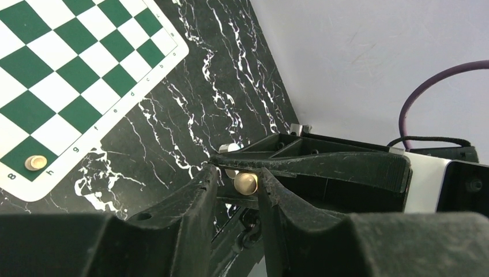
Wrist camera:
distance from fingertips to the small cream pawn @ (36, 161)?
The distance from the fingertips to the small cream pawn @ (36, 161) is 26.0 cm.
